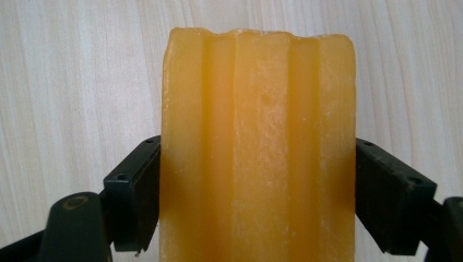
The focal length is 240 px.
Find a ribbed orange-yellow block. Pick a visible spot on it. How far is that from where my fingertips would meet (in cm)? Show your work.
Where the fingertips would meet: at (249, 149), depth ~ 11.2 cm
Ribbed orange-yellow block: at (258, 144), depth ~ 7.6 cm
Ahead = object depth - fingertip depth = 7.6 - 11.2 = -3.6 cm
Right of the fingertips ~ 0.0 cm
Down from the fingertips ~ -0.4 cm
Distance = sqrt(ahead**2 + right**2 + down**2) = sqrt((-3.6)**2 + 0.0**2 + (-0.4)**2) = 3.6 cm
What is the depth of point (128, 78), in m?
0.164
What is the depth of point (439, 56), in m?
0.170
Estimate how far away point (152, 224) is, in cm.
7.7
